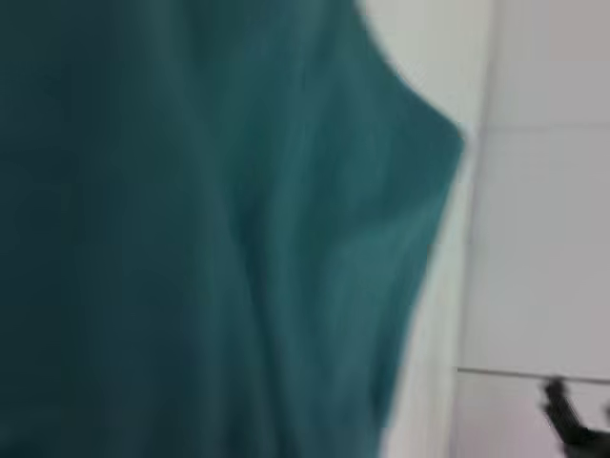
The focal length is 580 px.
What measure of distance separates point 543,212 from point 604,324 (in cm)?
17.4

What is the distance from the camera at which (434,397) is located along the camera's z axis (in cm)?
61.8

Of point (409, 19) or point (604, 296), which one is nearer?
point (409, 19)

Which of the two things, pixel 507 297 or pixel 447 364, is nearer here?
pixel 447 364

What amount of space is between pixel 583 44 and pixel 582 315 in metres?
0.427

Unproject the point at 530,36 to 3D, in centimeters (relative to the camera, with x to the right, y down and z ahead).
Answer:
(37.3, -31.6, 94.5)

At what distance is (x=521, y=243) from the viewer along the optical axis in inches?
32.62

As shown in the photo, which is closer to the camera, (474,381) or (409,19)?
(409,19)

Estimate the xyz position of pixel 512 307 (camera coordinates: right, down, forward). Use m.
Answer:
(0.292, 0.102, 0.801)

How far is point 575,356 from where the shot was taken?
0.750 m

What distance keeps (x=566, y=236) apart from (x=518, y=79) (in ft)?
0.898

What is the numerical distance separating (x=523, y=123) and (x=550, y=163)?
80 millimetres

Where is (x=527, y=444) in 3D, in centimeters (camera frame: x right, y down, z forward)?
(28.7, 26.5, 73.7)

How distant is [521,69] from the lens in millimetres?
930

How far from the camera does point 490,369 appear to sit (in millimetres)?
783

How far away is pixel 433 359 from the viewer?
23.69 inches

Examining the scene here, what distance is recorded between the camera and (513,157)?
2.894 ft

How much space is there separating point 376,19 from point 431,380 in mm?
378

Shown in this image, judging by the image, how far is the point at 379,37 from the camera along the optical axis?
36.7 centimetres

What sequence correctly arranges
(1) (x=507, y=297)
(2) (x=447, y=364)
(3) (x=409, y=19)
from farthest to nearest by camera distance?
(1) (x=507, y=297), (2) (x=447, y=364), (3) (x=409, y=19)

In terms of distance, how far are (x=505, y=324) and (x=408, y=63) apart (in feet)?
1.571

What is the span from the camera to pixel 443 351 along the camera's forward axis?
66.7cm

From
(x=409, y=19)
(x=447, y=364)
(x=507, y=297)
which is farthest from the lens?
(x=507, y=297)
